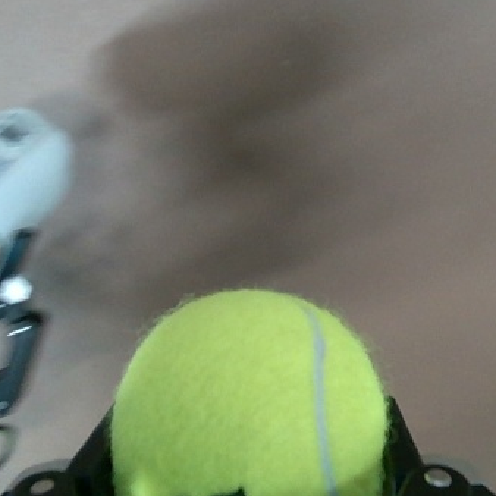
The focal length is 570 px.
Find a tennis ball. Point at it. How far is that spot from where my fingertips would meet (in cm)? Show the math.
Where the fingertips would meet: pixel (255, 418), depth ≈ 16.4 cm
Tennis ball: pixel (248, 429), depth ≈ 10.4 cm
Ahead = object depth - fingertip depth = 10.4 - 16.4 = -6.0 cm
Right of the fingertips ≈ 0.3 cm
Down from the fingertips ≈ -2.0 cm
Distance = √(ahead² + right² + down²) = √((-6.0)² + 0.3² + (-2.0)²) = 6.3 cm
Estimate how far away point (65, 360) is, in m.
0.58
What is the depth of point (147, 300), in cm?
52.5
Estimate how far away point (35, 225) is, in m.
0.32
